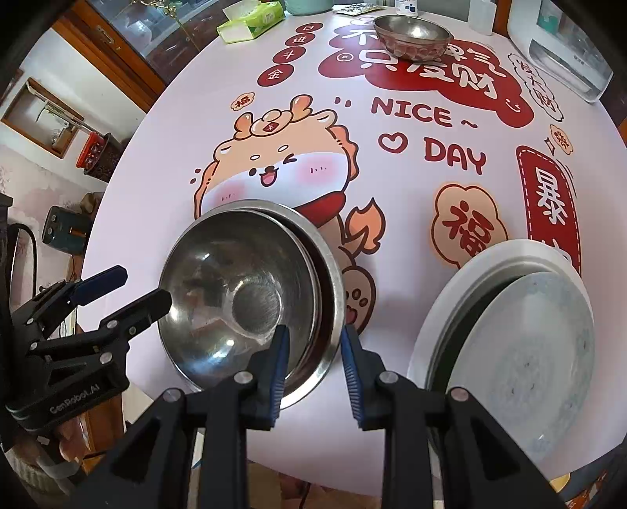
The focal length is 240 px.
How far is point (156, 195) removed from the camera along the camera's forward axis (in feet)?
0.857

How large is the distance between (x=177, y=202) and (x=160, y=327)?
17.1 centimetres

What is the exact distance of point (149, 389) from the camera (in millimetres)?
212

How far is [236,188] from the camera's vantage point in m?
0.231

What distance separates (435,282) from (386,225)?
0.063 meters

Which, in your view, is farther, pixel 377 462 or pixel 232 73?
pixel 232 73

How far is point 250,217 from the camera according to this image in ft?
0.456

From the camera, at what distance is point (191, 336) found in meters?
0.149

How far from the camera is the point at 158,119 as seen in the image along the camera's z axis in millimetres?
313

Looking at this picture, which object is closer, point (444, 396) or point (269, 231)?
point (444, 396)

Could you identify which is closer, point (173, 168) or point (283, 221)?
point (283, 221)

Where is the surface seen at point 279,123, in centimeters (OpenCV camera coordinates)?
(-4.1, -16.9, 23.8)

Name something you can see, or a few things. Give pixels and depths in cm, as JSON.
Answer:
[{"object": "plates", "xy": [509, 352], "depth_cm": 14.7}]

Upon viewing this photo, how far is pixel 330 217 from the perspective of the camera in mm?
203

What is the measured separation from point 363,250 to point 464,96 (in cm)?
25.7

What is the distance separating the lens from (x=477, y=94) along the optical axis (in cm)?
19.6

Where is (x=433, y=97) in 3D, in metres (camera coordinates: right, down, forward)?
(0.144, -0.209, 0.207)

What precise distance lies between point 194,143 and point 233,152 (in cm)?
8.4
